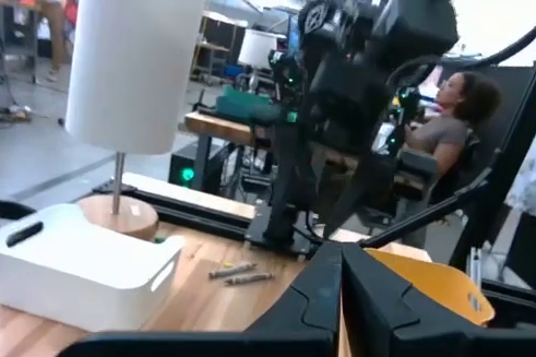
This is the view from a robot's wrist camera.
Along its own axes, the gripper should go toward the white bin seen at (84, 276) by 10.2 inches left and 6.2 inches down.
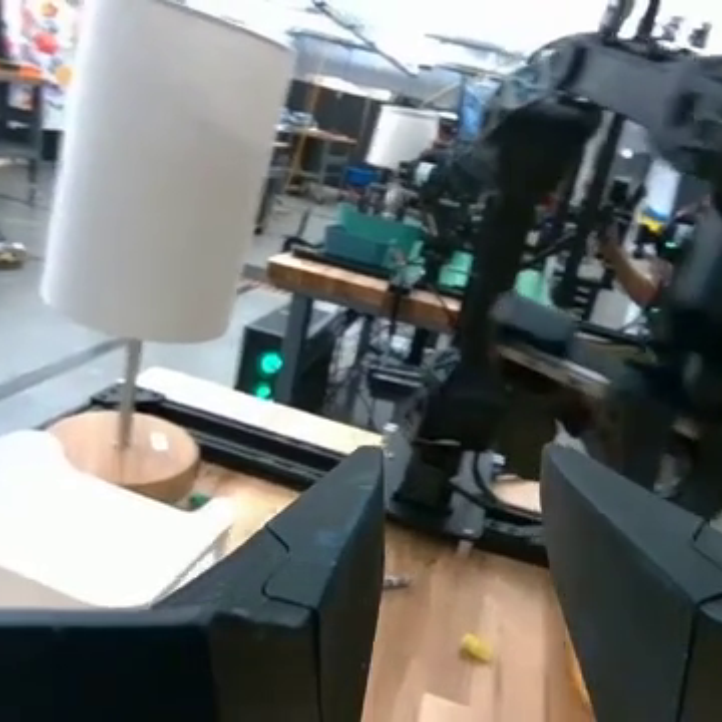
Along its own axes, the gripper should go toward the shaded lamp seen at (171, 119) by 7.2 inches left and 2.5 inches up.
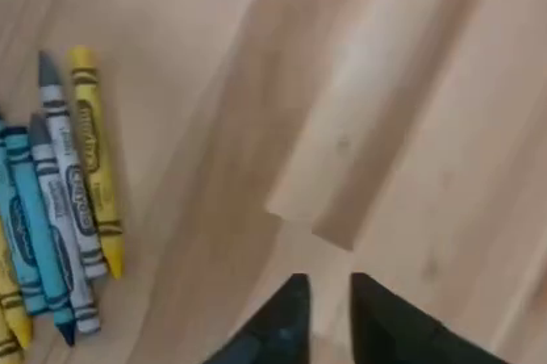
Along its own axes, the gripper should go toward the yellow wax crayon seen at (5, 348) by 5.0 inches left and 2.0 inches down.
